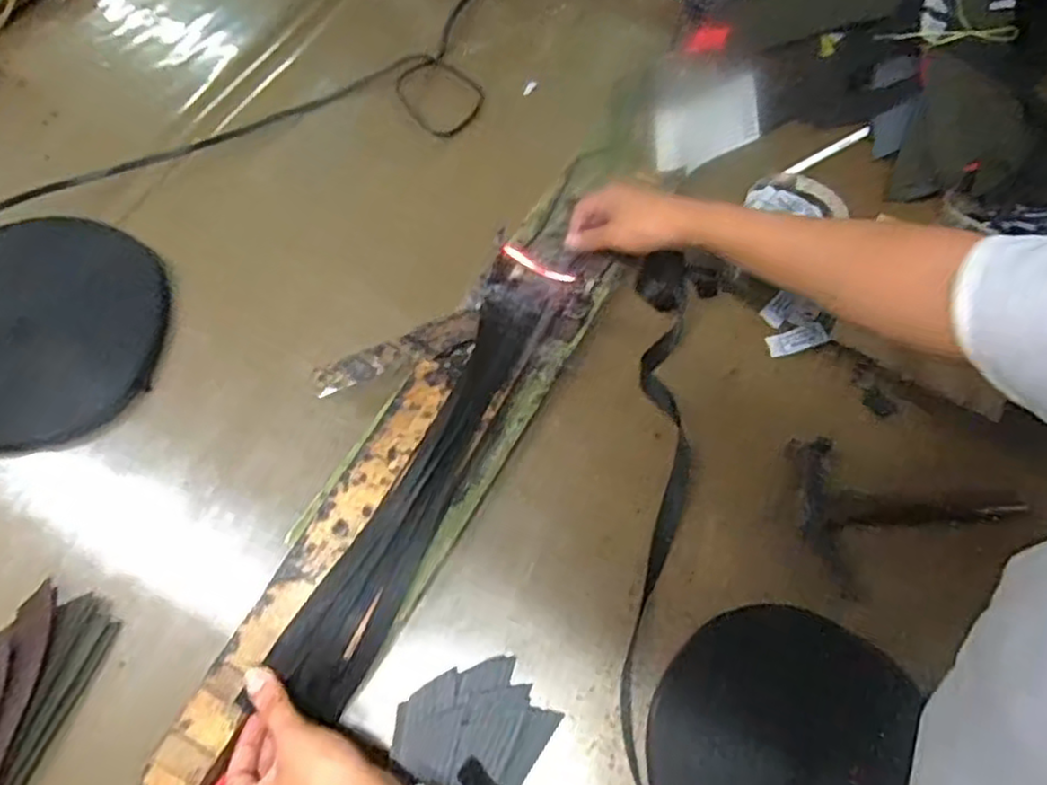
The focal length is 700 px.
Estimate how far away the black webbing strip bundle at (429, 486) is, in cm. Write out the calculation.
Opposite edges: (552, 282), (295, 704)
Physical size: about 37.5 cm
Apparent size = sqrt((552 - 295)^2 + (704 - 282)^2) = 494 px
Depth = focal length * physical size / apparent size = 700 * 37.5 / 494 = 53.1 cm
